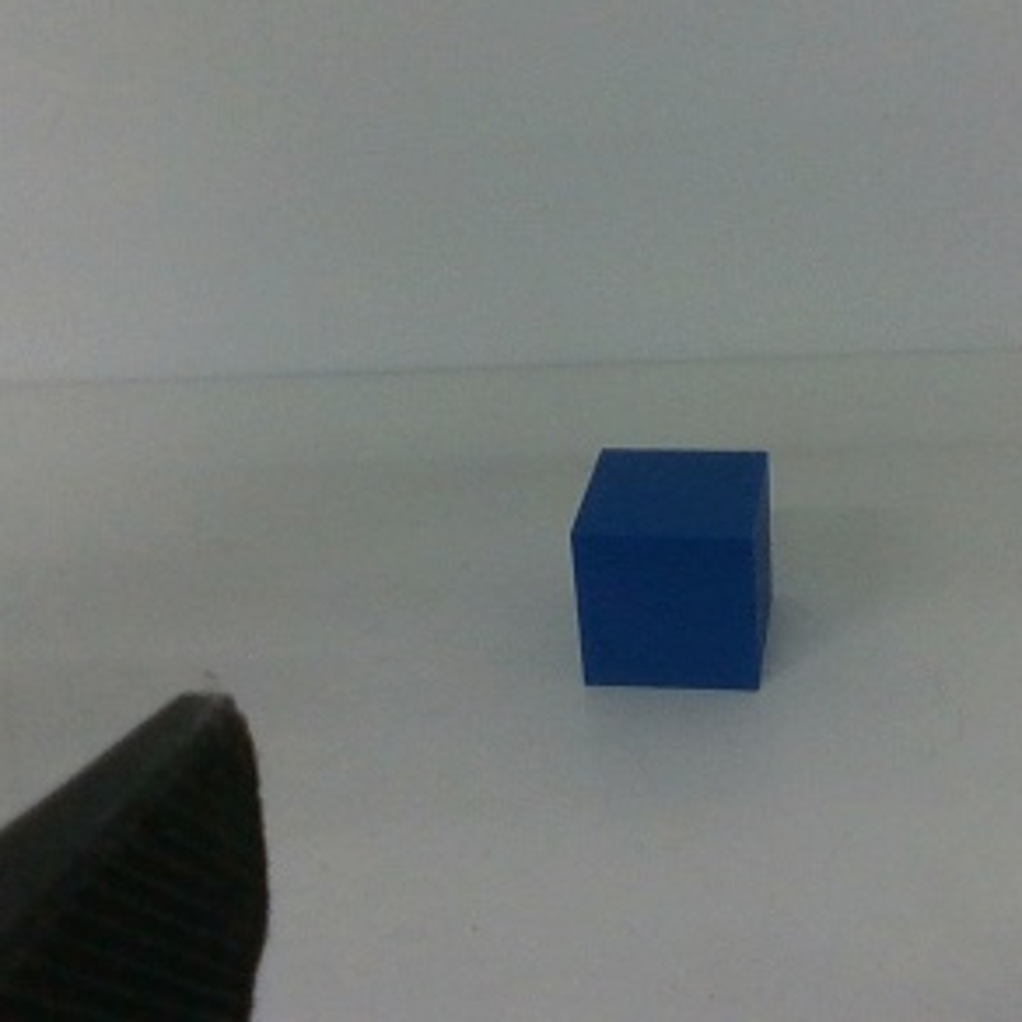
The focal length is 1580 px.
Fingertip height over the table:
18 cm.
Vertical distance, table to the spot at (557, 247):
5 cm.
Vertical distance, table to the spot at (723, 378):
0 cm.
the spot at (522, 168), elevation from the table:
8 cm.
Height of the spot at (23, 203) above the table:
8 cm.
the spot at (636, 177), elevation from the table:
8 cm.
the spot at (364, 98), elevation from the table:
11 cm.
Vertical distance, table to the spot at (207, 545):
0 cm.
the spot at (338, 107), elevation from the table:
11 cm.
